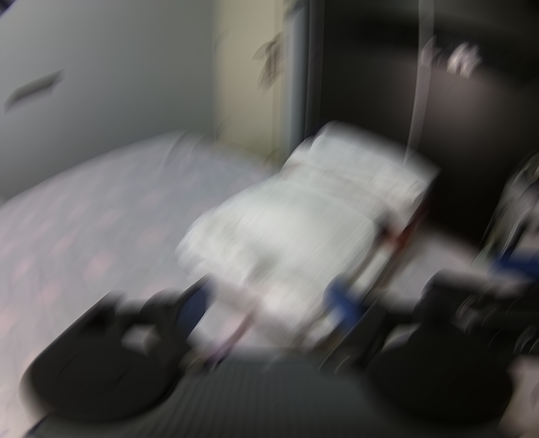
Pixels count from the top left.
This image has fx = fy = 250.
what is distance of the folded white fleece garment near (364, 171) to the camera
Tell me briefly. Somewhere near 16.7 inches.
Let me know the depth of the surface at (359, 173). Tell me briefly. I'd say 16.7 inches.
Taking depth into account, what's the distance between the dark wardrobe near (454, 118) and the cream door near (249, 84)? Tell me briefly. Estimated: 58.7 inches.
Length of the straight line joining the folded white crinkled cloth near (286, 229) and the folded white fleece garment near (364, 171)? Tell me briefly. Approximately 7.6 inches.
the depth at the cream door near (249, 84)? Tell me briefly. Around 69.5 inches.
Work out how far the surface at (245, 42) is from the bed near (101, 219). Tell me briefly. ~69.5 inches
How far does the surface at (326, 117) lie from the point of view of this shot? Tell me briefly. 62.4 inches, roughly.
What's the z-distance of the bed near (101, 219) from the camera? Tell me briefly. The depth is 22.0 inches.
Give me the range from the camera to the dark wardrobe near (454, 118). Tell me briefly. 38.9 inches or so.
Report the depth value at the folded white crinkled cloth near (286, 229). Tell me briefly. That's 13.7 inches.
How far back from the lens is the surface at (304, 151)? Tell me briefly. I'd estimate 21.2 inches.
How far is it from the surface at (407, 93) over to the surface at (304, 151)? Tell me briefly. I'd say 42.7 inches.
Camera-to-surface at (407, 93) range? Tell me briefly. Looks like 44.6 inches.
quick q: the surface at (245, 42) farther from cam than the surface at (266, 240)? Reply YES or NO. YES
